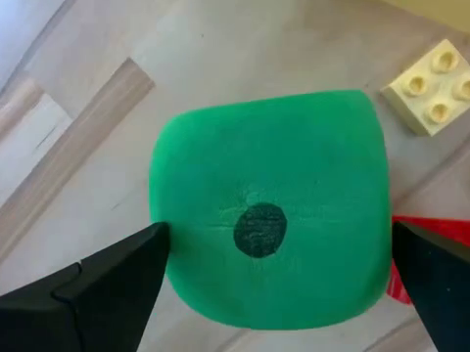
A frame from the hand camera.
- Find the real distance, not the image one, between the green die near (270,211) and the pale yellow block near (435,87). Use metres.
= 0.10
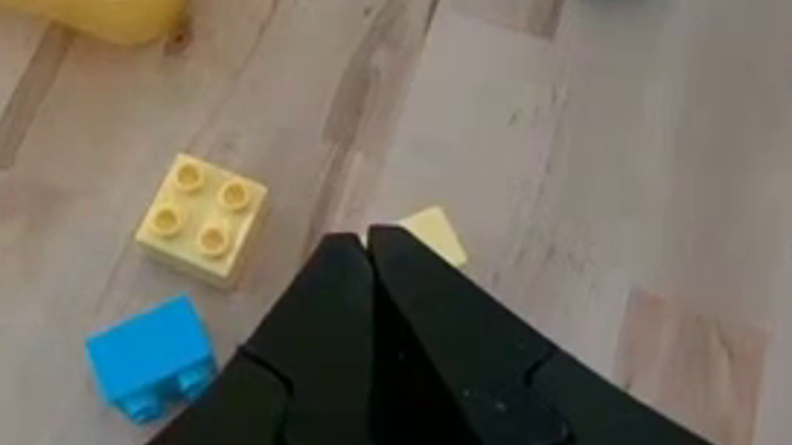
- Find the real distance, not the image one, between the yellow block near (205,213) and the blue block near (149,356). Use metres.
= 0.05
